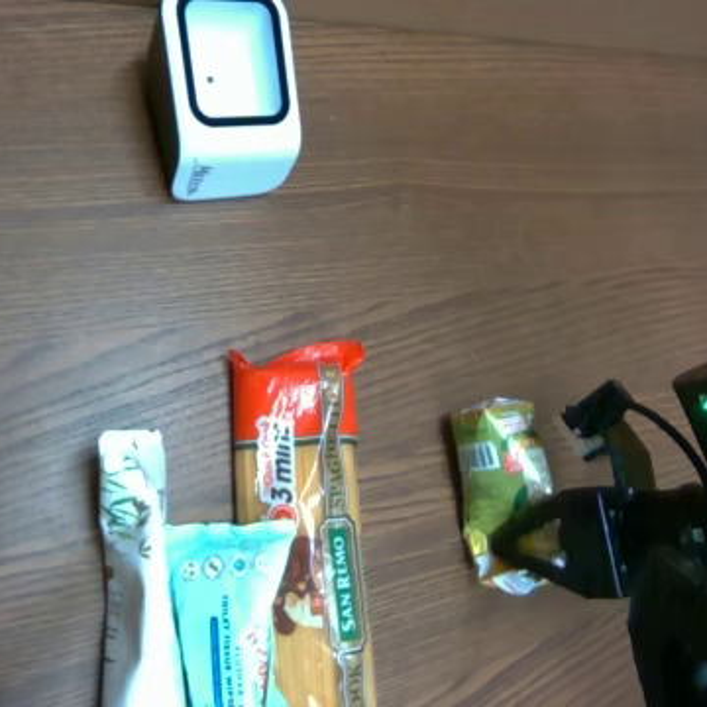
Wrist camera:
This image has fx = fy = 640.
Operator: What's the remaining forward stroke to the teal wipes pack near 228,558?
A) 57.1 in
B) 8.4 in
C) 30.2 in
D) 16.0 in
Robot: B) 8.4 in
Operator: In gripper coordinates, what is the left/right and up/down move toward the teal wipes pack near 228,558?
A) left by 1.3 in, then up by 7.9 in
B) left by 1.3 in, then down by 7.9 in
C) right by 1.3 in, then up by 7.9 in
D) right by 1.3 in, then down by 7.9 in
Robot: B) left by 1.3 in, then down by 7.9 in
